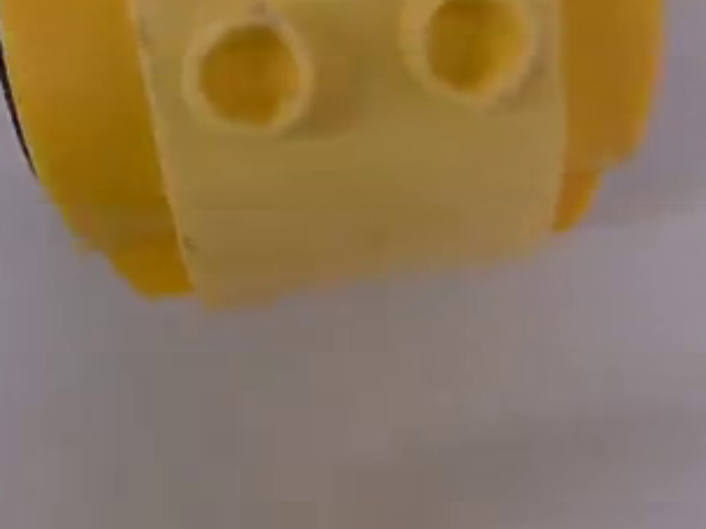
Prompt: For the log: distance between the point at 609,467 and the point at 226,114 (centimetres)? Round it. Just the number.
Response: 9

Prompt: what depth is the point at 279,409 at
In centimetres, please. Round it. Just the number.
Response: 12

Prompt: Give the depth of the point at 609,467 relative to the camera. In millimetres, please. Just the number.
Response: 130

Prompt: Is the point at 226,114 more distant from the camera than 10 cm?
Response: no

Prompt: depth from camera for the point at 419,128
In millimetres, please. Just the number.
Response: 72

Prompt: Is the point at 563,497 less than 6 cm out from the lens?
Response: no

